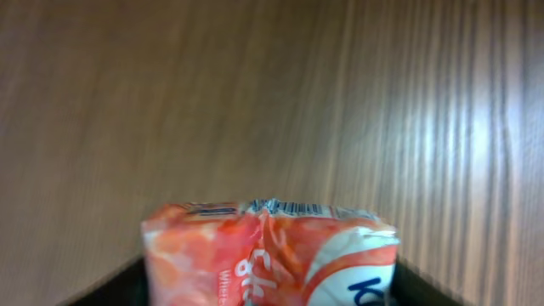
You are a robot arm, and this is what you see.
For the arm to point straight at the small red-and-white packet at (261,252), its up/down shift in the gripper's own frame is 21 mm up.
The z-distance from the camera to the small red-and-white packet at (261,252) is 67 mm.
